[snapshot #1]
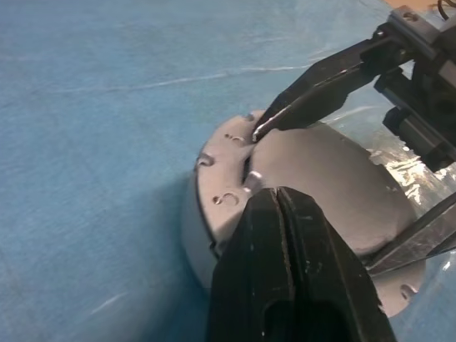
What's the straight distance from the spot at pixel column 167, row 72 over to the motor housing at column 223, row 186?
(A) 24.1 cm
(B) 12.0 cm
(B) 12.0 cm
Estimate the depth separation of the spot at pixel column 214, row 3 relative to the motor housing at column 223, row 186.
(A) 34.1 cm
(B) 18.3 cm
(B) 18.3 cm
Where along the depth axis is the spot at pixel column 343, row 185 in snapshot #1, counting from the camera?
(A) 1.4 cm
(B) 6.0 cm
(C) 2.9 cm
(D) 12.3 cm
(D) 12.3 cm
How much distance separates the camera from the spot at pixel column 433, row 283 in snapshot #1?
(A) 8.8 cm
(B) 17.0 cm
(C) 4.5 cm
(B) 17.0 cm
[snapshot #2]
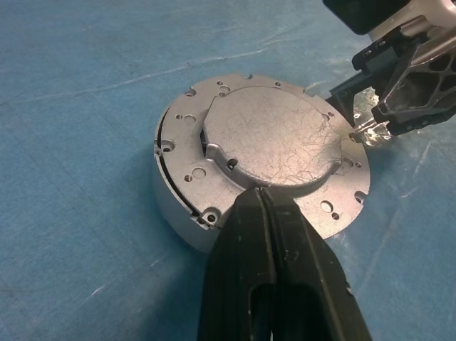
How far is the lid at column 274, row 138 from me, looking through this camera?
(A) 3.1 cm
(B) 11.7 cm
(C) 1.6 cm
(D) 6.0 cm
(B) 11.7 cm
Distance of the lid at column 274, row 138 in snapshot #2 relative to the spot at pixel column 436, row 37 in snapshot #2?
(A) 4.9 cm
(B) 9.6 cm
(B) 9.6 cm
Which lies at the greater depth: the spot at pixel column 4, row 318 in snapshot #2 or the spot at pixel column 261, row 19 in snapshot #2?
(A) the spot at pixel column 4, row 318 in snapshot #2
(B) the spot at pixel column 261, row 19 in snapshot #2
(B) the spot at pixel column 261, row 19 in snapshot #2
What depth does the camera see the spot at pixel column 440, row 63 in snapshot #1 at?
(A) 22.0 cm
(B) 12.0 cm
(B) 12.0 cm
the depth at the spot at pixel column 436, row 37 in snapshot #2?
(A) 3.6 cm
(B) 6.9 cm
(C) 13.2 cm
(C) 13.2 cm
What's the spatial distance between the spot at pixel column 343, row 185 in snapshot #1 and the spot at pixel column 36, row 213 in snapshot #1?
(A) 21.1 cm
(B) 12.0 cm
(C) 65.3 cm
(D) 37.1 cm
(B) 12.0 cm
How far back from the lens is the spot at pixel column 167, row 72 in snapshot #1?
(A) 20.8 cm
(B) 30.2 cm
(A) 20.8 cm
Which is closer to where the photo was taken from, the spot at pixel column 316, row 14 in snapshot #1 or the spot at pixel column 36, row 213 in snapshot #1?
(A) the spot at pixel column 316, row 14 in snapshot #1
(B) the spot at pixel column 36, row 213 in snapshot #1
(B) the spot at pixel column 36, row 213 in snapshot #1
